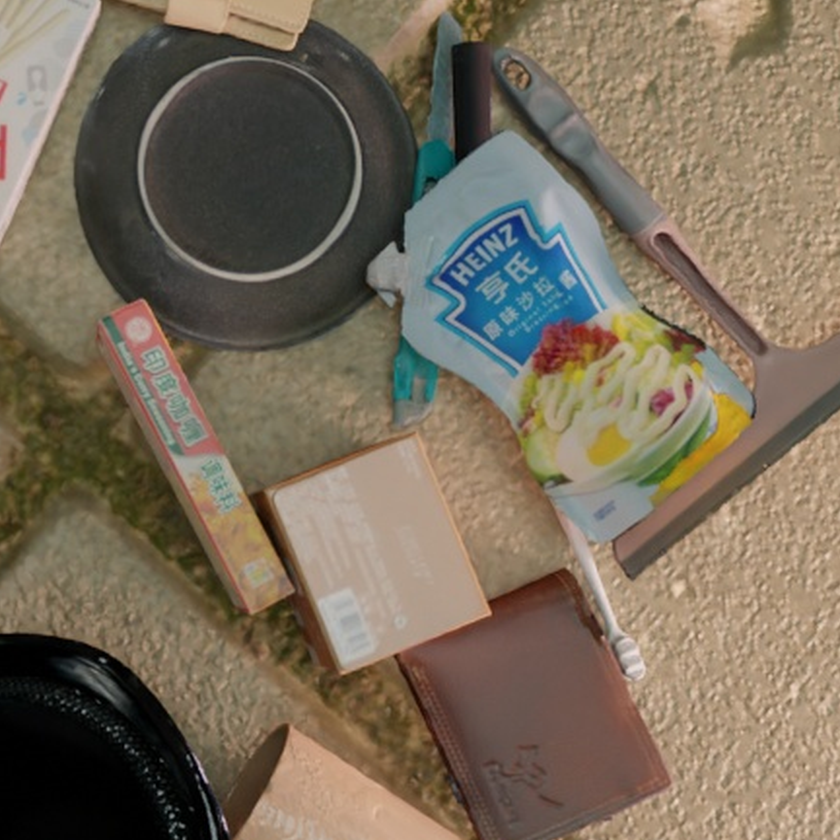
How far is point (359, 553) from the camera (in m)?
0.82
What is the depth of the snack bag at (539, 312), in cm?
87.6
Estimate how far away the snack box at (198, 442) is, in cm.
86.4
